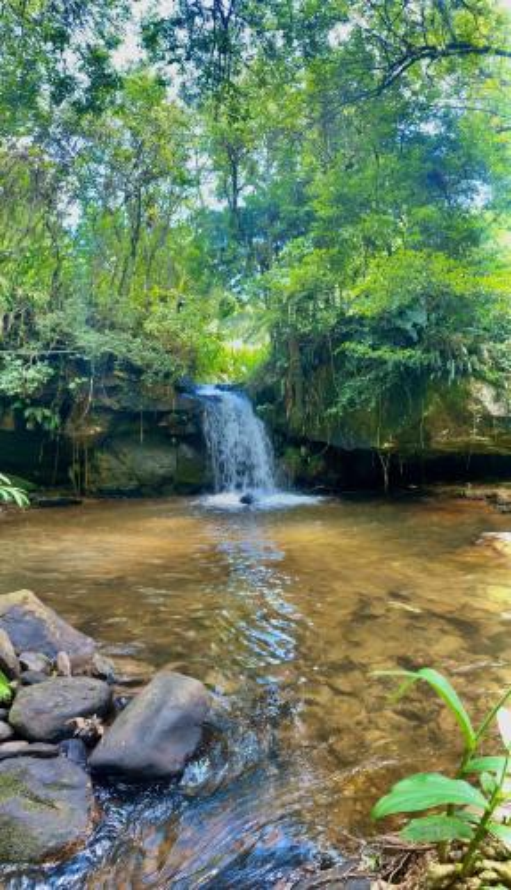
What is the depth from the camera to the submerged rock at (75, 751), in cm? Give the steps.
Edges: (78, 738), (78, 765)
Actual size parallel to the image plane ~ 12.4 cm
Size in the image = 765 - 738 = 27 px
Focal length ~ 550 px
Distance from the camera = focal length * actual size / size in the image = 550 * 12.4 / 27 = 252.6 cm
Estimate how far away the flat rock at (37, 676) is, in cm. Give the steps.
Edges: (21, 676), (50, 676)
Actual size parallel to the image plane ~ 16.0 cm
Size in the image = 50 - 21 = 29 px
Distance from the camera = focal length * actual size / size in the image = 550 * 16.0 / 29 = 303.4 cm
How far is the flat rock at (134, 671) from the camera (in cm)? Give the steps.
Edges: (107, 658), (155, 671)
Actual size parallel to the image plane ~ 29.9 cm
Size in the image = sqrt((155 - 107)**2 + (671 - 658)**2) = 50 px
Distance from the camera = focal length * actual size / size in the image = 550 * 29.9 / 50 = 328.9 cm
